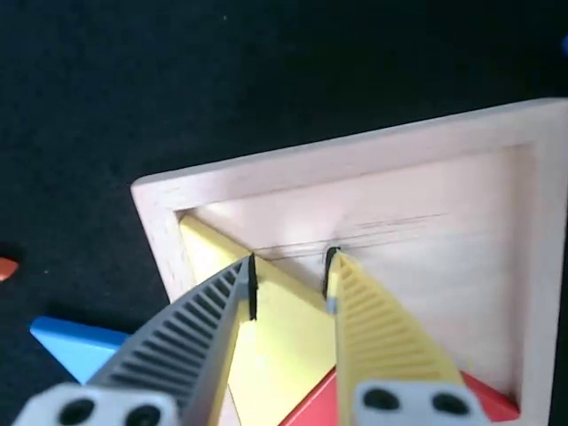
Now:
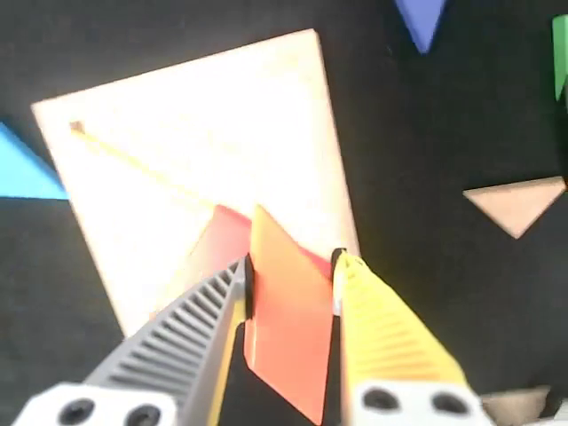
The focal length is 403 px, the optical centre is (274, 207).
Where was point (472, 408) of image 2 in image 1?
on the gripper
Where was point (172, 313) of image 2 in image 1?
on the gripper
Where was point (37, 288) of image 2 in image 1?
out of view
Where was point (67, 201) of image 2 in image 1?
hidden
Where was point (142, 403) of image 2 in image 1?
on the gripper
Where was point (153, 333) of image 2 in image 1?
on the gripper
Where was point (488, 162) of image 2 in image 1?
out of view
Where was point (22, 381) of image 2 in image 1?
out of view
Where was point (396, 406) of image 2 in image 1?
on the gripper
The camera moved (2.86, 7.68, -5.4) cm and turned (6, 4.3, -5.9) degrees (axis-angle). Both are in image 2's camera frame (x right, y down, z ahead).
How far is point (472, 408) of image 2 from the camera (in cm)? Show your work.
In image 1: it moves with the camera, so can't triangulate
Estimated depth ≈ 7.1 cm
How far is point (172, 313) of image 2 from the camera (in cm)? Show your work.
In image 1: it moves with the camera, so can't triangulate
Estimated depth ≈ 10.0 cm
